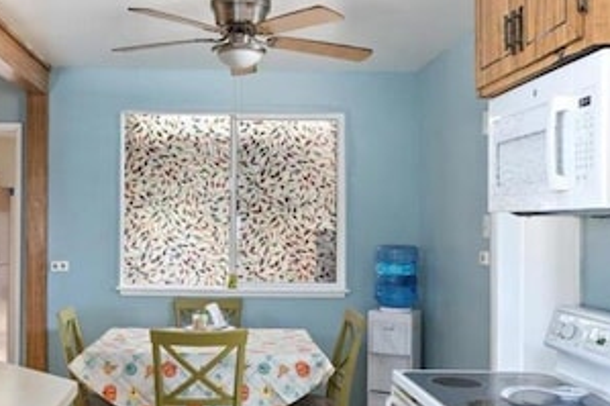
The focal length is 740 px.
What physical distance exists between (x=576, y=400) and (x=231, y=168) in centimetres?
318

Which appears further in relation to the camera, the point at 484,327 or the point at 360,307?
the point at 360,307

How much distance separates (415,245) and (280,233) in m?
0.93

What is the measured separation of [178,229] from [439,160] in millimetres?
1768

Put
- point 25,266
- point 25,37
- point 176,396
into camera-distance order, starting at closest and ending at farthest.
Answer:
point 176,396
point 25,37
point 25,266

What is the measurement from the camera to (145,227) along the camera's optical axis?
500 centimetres

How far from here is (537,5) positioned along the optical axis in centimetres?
218

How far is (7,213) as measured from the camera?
5885 mm

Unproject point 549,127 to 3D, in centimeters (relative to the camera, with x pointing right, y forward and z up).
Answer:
(63, 204, 19)

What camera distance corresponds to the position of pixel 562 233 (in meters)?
2.89

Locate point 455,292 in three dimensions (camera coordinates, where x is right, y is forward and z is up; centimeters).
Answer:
(86, 442, -52)

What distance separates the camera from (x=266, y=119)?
5132 mm

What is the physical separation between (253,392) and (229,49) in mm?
1642

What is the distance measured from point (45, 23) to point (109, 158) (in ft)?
4.38

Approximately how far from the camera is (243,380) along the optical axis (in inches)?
140

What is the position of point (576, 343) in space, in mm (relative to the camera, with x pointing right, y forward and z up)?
(860, 2493, -456)

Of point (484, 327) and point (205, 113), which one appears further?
point (205, 113)

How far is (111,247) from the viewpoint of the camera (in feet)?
16.3

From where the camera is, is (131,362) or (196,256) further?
(196,256)

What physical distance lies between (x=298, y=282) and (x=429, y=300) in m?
0.86

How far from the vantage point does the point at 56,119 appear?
4958 millimetres

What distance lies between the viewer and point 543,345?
283 centimetres

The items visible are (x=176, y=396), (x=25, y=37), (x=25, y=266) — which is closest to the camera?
(x=176, y=396)
